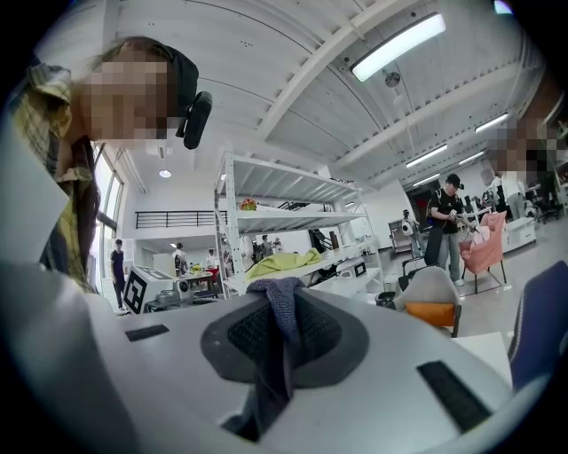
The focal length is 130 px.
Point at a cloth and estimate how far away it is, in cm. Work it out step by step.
Location: (287, 261)
Endpoints: (250, 269), (318, 253)
Apparent span = √((318 − 250)² + (269 − 253)²) = 70 px
Actual span ≈ 54.3 cm
Depth = focal length × actual span ÷ apparent span = 130 × 54.3 ÷ 70 = 100.8 cm
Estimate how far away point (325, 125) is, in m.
1.846
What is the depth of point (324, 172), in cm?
256.9
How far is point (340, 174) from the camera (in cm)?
313.5
